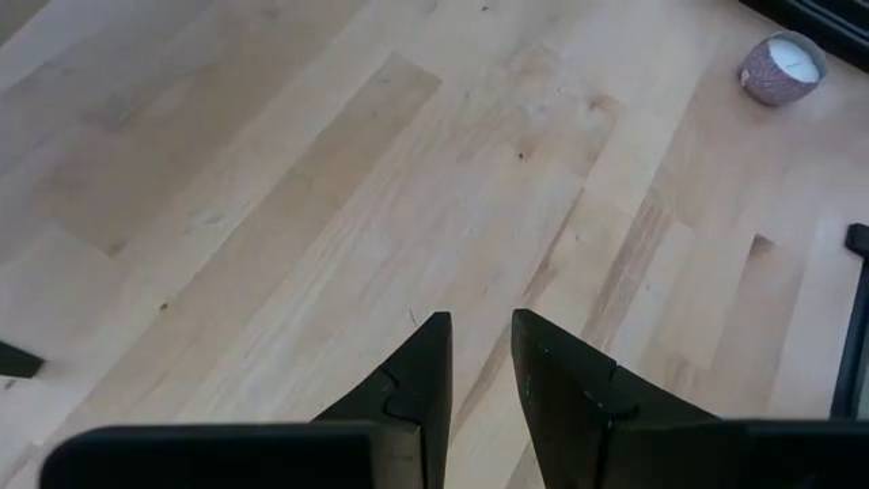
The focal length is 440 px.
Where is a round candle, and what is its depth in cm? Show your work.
Pixel: (792, 59)
Edges: (772, 38), (815, 81)
Span in pixels = √((815 − 772)² + (81 − 38)²) = 61 px
Real span ≈ 5.3 cm
Distance from the camera = focal length × real span / span in pixels = 440 × 5.3 / 61 = 38.2 cm
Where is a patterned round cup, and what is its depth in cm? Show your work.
Pixel: (774, 86)
Edges: (754, 98), (811, 40)
Span in pixels = √((811 − 754)² + (98 − 40)²) = 81 px
Real span ≈ 6.9 cm
Distance from the camera = focal length × real span / span in pixels = 440 × 6.9 / 81 = 37.5 cm
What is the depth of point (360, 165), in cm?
32.3
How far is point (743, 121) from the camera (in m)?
0.40
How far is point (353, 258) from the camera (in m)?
0.30
